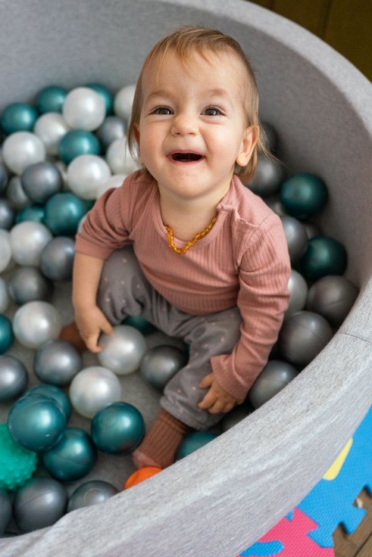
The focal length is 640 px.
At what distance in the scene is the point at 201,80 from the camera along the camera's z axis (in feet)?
2.54

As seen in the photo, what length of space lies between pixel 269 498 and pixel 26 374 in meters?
0.51

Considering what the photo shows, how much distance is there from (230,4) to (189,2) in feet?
0.26

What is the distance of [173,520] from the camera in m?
0.62

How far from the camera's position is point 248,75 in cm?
82

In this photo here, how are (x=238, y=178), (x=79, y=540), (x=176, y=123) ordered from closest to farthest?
1. (x=79, y=540)
2. (x=176, y=123)
3. (x=238, y=178)

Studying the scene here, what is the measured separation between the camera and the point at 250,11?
1163 mm

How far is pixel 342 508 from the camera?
1.00m

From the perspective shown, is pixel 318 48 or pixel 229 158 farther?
pixel 318 48

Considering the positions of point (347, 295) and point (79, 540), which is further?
point (347, 295)

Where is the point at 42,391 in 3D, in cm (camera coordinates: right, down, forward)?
(-23, 18, 100)

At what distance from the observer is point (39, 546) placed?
24.0 inches

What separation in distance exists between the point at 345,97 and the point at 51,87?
660mm

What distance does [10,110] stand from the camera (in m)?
1.33

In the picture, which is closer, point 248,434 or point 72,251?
point 248,434

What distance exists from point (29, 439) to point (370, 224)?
1.99 feet

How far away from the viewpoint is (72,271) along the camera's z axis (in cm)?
113

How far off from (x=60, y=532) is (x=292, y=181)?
0.79 m

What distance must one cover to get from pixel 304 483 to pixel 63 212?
0.66 m

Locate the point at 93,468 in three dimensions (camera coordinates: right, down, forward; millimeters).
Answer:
(-150, 310, 1022)

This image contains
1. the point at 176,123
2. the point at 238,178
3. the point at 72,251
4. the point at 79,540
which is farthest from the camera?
the point at 72,251

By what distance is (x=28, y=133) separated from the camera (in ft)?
4.25

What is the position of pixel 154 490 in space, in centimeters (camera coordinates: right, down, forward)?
(-3, 21, 63)
